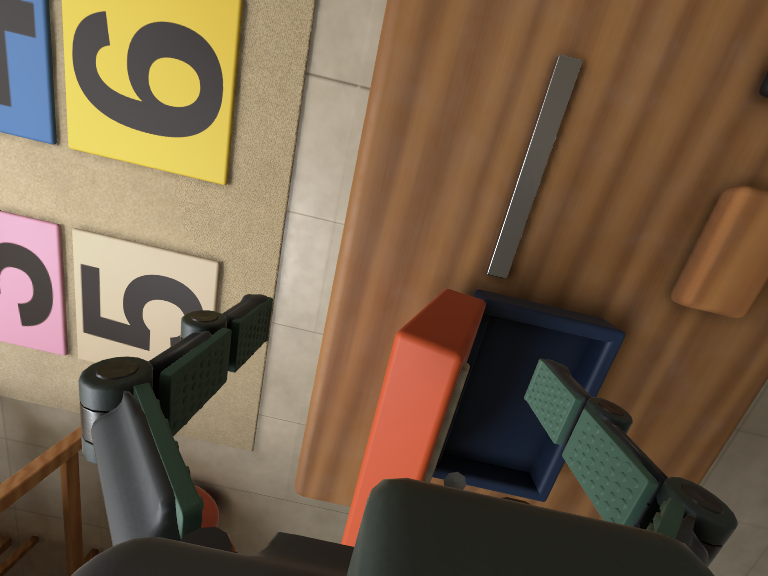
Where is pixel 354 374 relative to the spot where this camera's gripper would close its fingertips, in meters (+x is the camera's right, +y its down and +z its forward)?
(-0.051, 0.090, 0.287)

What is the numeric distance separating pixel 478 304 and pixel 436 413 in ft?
0.48

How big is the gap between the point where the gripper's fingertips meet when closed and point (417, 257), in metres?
0.25

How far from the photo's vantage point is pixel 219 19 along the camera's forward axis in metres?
1.00

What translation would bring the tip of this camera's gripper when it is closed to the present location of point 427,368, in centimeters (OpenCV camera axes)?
(2.0, 2.3, 5.3)

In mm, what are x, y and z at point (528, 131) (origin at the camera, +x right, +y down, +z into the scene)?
(160, -174, 362)

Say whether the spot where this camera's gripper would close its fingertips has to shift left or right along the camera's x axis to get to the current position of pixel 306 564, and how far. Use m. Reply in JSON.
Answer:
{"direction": "left", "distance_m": 0.020}

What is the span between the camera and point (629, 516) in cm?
10.0

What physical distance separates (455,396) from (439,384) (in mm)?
23

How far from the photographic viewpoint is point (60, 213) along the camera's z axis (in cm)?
121.6

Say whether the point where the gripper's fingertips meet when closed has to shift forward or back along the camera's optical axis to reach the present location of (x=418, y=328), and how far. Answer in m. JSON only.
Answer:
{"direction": "forward", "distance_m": 0.070}

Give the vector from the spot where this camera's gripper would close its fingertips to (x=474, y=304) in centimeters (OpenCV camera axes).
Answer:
(8.4, -1.5, 16.6)

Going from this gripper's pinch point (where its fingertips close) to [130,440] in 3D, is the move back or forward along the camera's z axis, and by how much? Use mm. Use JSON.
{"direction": "back", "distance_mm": 93}

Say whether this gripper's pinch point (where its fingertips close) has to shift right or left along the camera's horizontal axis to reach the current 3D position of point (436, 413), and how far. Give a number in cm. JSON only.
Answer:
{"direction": "right", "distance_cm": 2.7}

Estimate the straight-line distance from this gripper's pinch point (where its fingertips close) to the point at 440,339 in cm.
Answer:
6.7

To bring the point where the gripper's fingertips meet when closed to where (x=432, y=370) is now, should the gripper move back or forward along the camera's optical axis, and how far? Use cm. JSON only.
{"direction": "forward", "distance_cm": 5.2}

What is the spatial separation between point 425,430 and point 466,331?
0.08 metres

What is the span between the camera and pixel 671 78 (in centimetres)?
34.1

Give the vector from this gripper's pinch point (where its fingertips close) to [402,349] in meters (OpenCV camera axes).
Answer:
(0.004, 0.011, 0.058)

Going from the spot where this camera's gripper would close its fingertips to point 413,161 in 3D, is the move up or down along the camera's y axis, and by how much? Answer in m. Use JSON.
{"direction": "up", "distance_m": 0.177}
